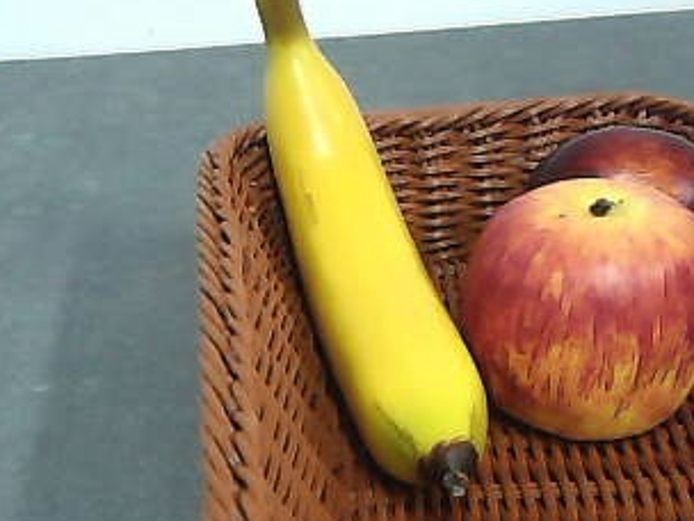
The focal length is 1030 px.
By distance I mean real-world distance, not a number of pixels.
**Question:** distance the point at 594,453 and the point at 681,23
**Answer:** 49.1 centimetres

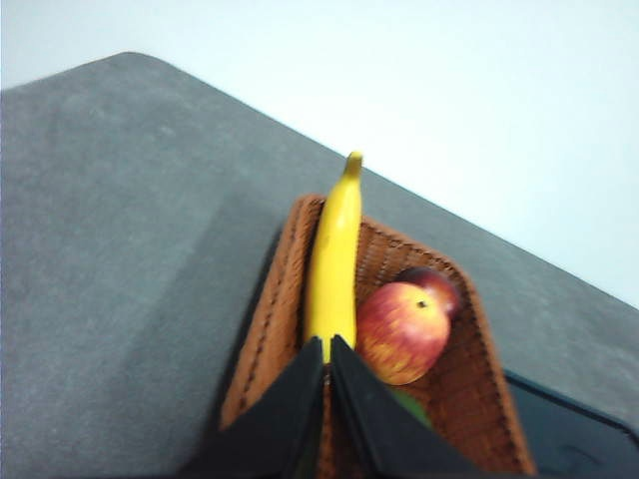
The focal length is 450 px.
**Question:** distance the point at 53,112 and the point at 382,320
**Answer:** 36.8 centimetres

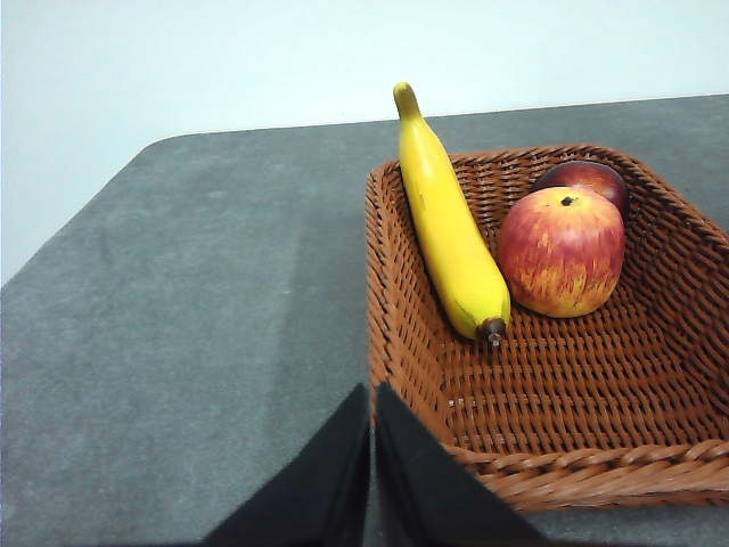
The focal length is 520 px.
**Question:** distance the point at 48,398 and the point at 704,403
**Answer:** 34.4 centimetres

